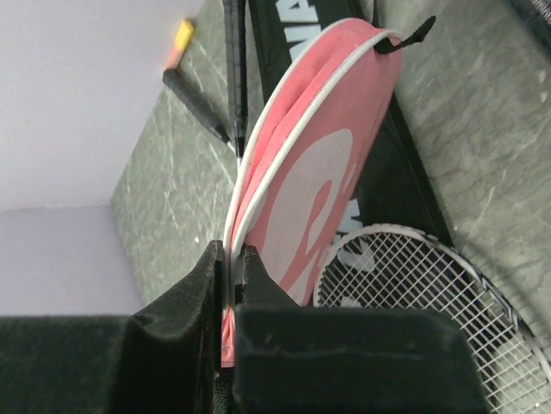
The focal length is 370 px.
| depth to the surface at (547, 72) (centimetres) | 27.5 |
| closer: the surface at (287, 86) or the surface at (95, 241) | surface at (287, 86) |
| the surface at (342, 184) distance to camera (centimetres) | 20.2 |
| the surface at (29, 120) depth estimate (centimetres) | 60.5 |
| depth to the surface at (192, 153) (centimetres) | 62.2 |
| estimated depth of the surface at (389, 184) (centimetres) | 36.4 |
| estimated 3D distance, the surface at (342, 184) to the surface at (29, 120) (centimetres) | 62.2 |
